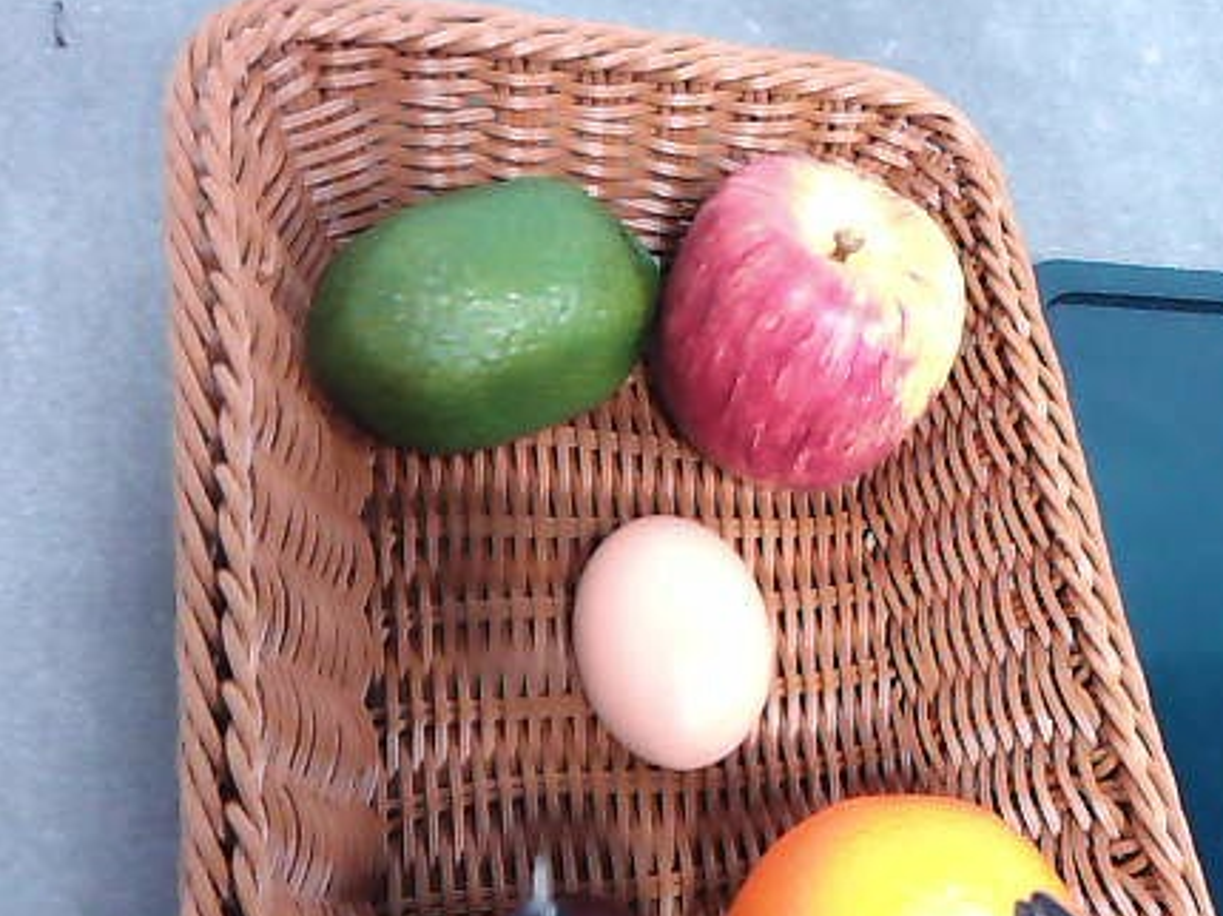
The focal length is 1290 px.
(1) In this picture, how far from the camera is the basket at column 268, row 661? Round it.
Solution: 24 cm
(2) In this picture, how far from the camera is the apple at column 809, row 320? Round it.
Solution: 28 cm
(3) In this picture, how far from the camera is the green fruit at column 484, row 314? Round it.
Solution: 27 cm
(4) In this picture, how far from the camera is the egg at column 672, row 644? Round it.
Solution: 28 cm
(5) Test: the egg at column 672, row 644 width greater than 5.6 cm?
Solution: no
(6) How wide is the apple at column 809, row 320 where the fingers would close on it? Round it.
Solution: 7 cm
